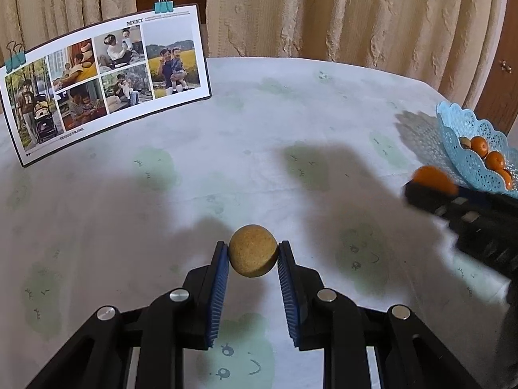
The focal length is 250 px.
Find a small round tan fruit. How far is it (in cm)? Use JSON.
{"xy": [253, 250], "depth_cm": 11.1}
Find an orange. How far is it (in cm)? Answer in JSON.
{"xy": [433, 177], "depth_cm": 13.9}
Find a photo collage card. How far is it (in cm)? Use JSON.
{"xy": [103, 81], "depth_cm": 24.8}
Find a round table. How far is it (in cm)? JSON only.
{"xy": [295, 113], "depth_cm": 31.3}
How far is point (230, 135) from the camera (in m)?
0.27
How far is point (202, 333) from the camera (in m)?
0.06
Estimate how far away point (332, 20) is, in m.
0.51
